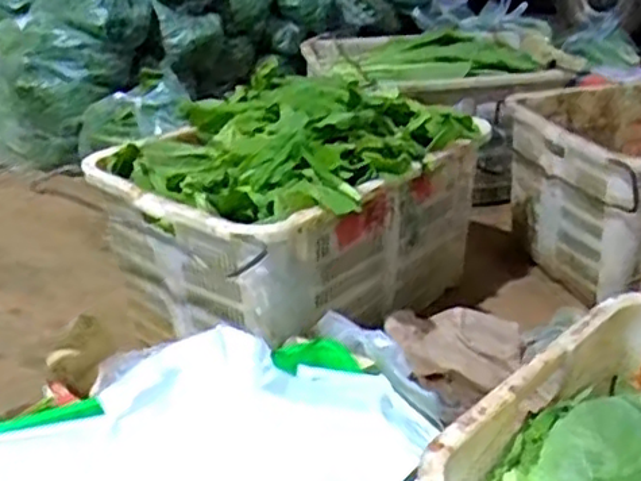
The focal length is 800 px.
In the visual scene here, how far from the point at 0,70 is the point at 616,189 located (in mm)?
1767

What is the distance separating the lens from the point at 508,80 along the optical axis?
1.757m

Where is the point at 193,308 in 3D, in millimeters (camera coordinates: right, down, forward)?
(-207, 112, 1318)

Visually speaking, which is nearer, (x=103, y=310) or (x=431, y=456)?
(x=431, y=456)

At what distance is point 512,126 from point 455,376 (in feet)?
2.030

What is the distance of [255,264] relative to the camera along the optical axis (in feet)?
3.785

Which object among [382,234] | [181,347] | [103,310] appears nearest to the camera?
[181,347]

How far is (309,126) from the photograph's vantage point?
1.373 meters

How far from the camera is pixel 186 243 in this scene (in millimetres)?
1224

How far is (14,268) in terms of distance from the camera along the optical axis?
2078mm

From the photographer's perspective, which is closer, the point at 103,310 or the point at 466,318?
the point at 466,318

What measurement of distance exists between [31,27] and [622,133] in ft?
5.258

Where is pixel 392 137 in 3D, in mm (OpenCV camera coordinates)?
(127, -184, 1410)

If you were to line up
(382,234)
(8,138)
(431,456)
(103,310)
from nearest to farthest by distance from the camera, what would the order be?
(431,456)
(382,234)
(103,310)
(8,138)

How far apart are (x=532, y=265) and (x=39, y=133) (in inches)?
55.52

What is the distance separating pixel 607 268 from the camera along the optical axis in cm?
155.4

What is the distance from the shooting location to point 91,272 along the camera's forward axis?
1827 mm

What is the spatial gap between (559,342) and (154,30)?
181.0 cm

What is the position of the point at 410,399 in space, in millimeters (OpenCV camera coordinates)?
(136, 238, 1187)

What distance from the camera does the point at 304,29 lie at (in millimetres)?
2744

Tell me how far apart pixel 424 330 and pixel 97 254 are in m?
0.810

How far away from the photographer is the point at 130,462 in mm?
968

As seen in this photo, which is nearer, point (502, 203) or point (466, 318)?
point (466, 318)
